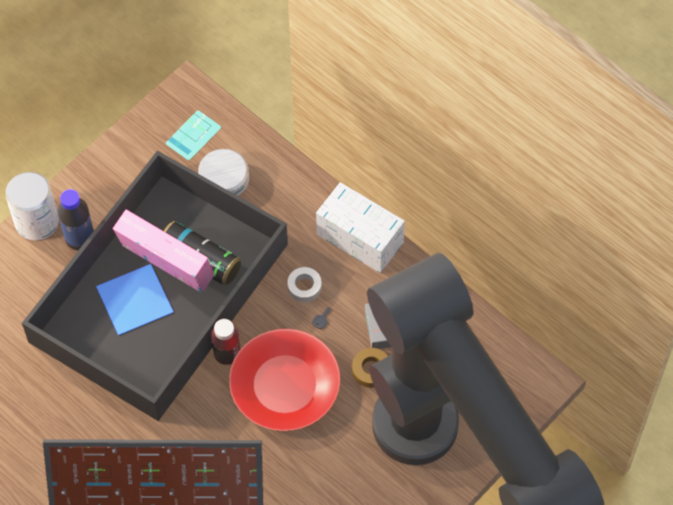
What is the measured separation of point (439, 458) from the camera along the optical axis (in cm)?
312.5

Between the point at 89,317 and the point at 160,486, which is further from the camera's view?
the point at 89,317

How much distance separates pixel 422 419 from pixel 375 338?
213 millimetres

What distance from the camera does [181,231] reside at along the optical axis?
10.687ft

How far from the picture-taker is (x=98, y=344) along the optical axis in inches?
126.82

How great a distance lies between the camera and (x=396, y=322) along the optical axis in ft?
8.923

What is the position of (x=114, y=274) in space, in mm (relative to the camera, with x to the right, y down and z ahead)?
(-369, 37, 3280)

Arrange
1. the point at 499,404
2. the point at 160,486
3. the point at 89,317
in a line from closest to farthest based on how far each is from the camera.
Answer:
the point at 499,404
the point at 160,486
the point at 89,317

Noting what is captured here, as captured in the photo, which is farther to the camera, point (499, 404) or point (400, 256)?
point (400, 256)

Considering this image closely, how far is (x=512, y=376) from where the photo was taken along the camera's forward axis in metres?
3.195

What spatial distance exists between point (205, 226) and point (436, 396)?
1.915ft

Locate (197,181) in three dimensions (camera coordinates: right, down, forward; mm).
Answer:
(-233, -119, 3296)

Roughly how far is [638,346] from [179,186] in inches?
35.60

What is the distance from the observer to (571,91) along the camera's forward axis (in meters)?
3.138

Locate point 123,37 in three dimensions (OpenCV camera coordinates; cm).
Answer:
(-49.8, -50.2, 459.8)

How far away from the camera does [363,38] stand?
3.548m

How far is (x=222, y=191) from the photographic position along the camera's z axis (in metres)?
3.270

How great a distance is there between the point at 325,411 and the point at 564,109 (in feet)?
2.042

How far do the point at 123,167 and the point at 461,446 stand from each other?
76.4 centimetres

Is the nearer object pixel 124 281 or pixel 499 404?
pixel 499 404

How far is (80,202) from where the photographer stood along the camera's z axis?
3.211 metres

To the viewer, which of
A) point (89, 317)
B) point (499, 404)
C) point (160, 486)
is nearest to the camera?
point (499, 404)

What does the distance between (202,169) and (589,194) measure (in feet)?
2.156
